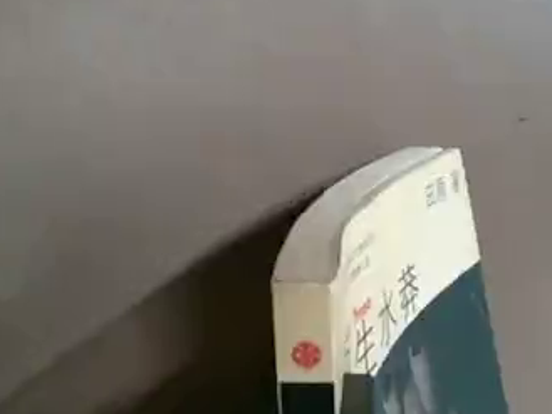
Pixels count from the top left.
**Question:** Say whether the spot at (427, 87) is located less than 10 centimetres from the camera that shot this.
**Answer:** No.

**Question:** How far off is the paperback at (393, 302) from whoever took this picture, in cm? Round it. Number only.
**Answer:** 19

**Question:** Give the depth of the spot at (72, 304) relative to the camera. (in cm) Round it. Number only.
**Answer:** 17

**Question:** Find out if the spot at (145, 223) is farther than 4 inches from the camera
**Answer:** Yes.

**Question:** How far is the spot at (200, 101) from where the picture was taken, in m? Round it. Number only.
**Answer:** 0.21

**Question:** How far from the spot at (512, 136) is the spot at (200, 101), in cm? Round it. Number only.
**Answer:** 20

